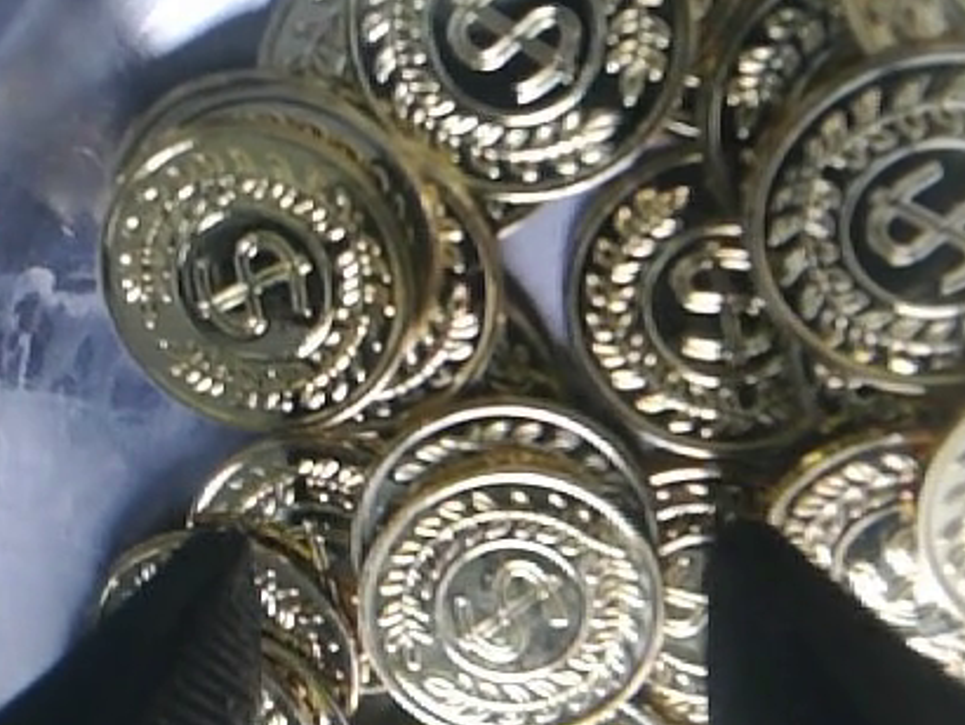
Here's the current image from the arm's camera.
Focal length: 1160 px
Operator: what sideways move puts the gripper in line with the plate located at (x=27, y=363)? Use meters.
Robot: 0.052m to the left
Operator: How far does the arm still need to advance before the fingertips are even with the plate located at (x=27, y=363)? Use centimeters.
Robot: 2.3cm
